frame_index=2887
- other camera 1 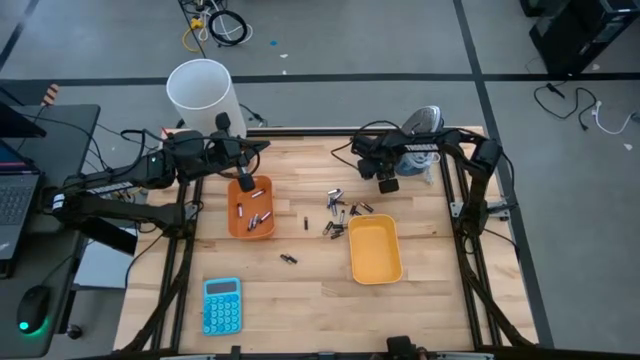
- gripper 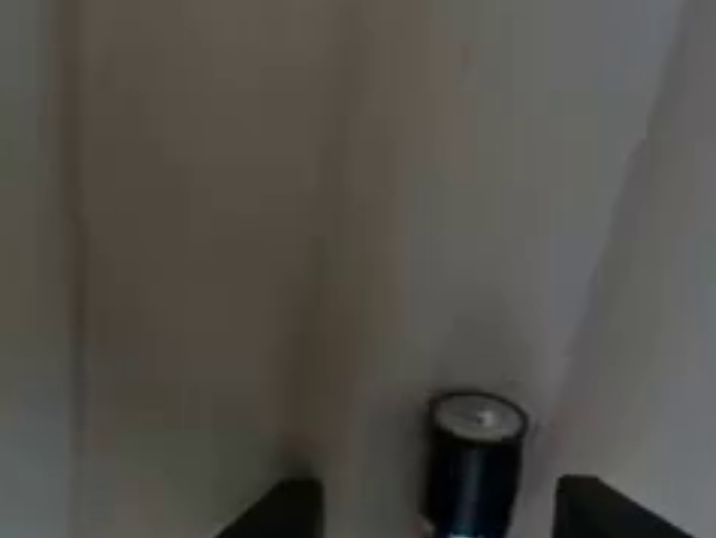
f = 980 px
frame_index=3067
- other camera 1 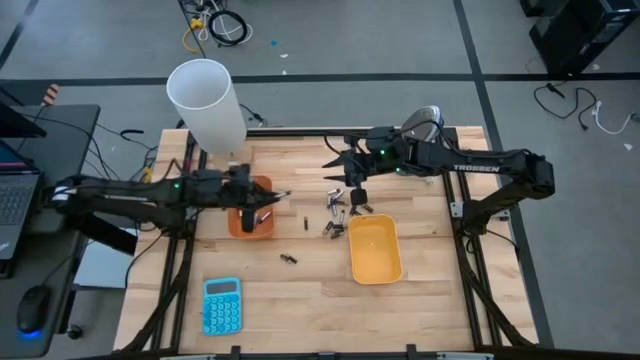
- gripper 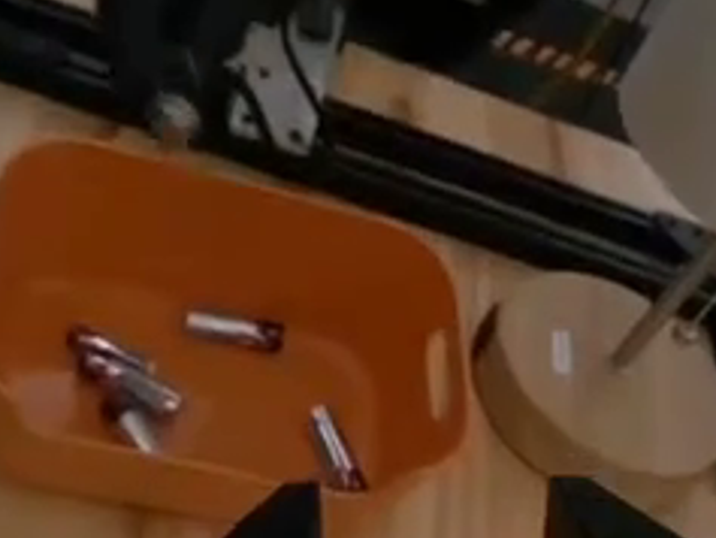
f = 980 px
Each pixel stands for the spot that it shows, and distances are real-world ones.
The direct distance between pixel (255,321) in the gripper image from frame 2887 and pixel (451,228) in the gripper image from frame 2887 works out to 21 millimeters.
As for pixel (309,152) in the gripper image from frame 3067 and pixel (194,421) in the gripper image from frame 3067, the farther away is pixel (309,152) in the gripper image from frame 3067.
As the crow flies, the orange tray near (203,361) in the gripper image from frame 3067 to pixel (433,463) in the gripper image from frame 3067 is 140 millimeters.
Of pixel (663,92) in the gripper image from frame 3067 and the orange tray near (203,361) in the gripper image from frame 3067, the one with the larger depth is the orange tray near (203,361) in the gripper image from frame 3067.
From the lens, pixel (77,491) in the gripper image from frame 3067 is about 382 millimeters away.
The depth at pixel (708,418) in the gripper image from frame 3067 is 519 millimeters.
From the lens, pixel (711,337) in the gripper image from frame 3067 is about 614 millimeters away.
